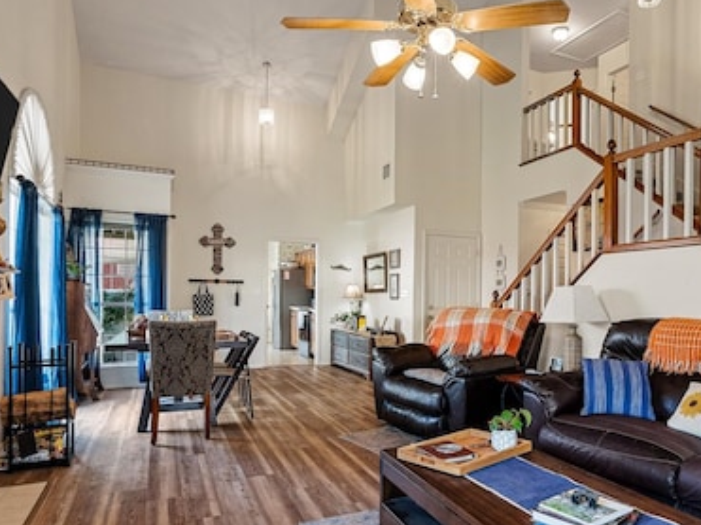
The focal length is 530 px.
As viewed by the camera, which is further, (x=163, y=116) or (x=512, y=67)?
(x=163, y=116)

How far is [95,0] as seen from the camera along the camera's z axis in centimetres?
711

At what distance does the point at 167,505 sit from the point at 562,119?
5.26 metres

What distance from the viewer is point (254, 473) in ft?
11.7

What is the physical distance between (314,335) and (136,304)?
2553 mm

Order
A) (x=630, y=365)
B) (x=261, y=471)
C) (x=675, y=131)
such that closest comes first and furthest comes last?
(x=630, y=365) → (x=261, y=471) → (x=675, y=131)

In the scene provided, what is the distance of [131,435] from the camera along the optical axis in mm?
4642

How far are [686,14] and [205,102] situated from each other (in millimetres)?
6553

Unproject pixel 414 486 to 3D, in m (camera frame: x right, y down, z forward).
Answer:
(0.27, 0.90, 2.06)

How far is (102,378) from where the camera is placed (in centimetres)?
711

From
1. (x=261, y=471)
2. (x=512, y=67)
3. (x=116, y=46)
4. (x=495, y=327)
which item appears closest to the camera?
(x=261, y=471)

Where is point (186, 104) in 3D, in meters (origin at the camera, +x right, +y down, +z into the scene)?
(-2.30, -2.28, 8.44)

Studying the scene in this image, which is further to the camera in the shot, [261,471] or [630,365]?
[261,471]

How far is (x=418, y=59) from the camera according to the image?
3.62 meters

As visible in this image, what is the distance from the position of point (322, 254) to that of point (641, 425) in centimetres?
660

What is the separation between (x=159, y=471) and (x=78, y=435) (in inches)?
53.8

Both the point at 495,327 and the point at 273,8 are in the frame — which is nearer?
the point at 495,327

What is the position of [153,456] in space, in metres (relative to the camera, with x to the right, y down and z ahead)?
(-1.38, 1.41, 4.04)

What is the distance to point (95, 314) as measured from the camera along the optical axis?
735 cm

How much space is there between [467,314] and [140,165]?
5.48 m

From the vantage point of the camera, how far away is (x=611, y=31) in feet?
22.1

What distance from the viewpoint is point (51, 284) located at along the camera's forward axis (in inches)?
222

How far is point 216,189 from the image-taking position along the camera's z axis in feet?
27.7
